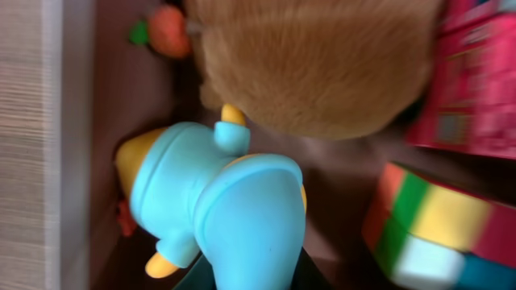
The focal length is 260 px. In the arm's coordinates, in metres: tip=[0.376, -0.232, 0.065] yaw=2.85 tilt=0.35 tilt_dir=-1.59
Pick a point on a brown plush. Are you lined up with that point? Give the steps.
Brown plush: pixel (318, 64)
Spot straight below the gripper: (268, 184)
Error right in the image ≈ 0.020 m
Error up in the image ≈ 0.062 m
Image right, in the arm's axes = (cos(yaw), sin(yaw)) = (cos(2.85), sin(2.85)) = (-0.958, 0.287)
Image up, in the arm's axes = (-sin(yaw), cos(yaw)) = (-0.287, -0.958)
Move = error right × image right + error up × image up = 0.020 × (-0.958, 0.287) + 0.062 × (-0.287, -0.958) = (-0.037, -0.054) m
Goal = tip + move = (0.376, -0.232) + (-0.037, -0.054) = (0.339, -0.286) m
Distance to move = √((-0.037)² + (-0.054)²) = 0.065 m
Lined up (within 0.02 m)? 0.065 ≥ 0.02, so no
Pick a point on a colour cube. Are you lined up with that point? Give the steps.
Colour cube: pixel (439, 233)
Spot straight below the gripper: (268, 184)
Error right in the image ≈ 0.075 m
Error up in the image ≈ -0.004 m
Image right, in the arm's axes = (cos(yaw), sin(yaw)) = (cos(2.85), sin(2.85)) = (-0.958, 0.287)
Image up, in the arm's axes = (-sin(yaw), cos(yaw)) = (-0.287, -0.958)
Move = error right × image right + error up × image up = 0.075 × (-0.958, 0.287) + (-0.004) × (-0.287, -0.958) = (-0.071, 0.025) m
Goal = tip + move = (0.376, -0.232) + (-0.071, 0.025) = (0.305, -0.207) m
Distance to move = √((-0.071)² + 0.025²) = 0.075 m
Lined up (within 0.02 m)? 0.075 ≥ 0.02, so no
